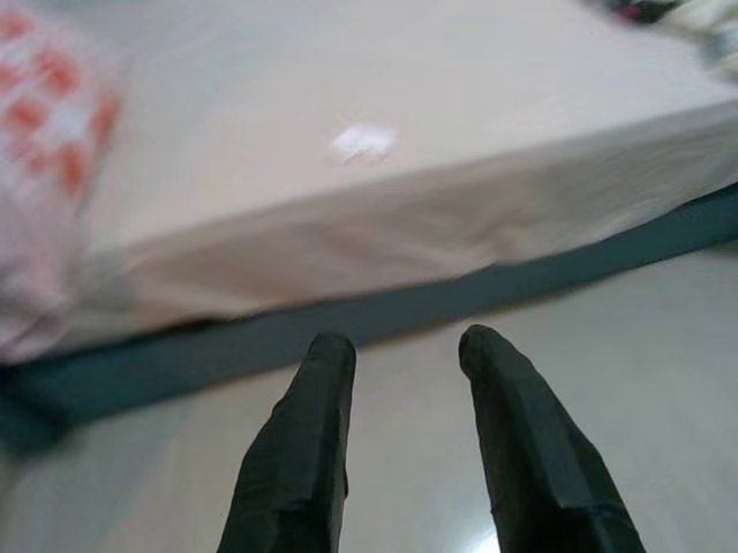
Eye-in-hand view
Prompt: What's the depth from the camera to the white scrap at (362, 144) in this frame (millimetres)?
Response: Somewhere near 730 millimetres.

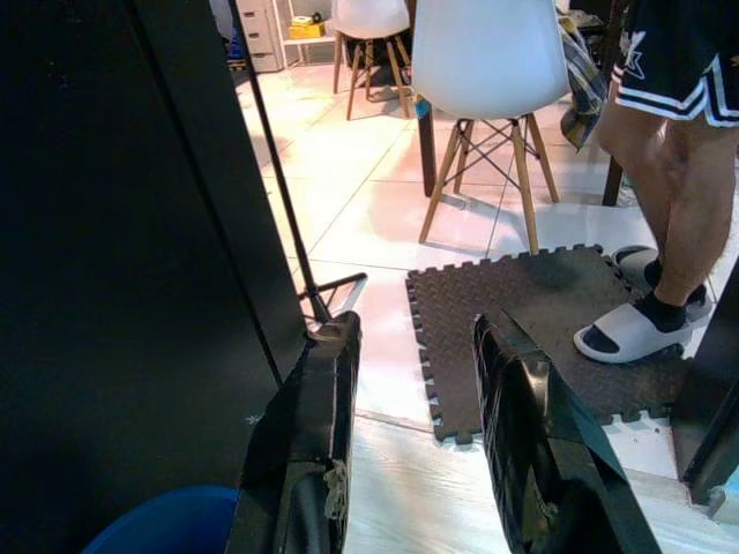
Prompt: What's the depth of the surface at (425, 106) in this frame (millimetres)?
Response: Somewhere near 1324 millimetres.

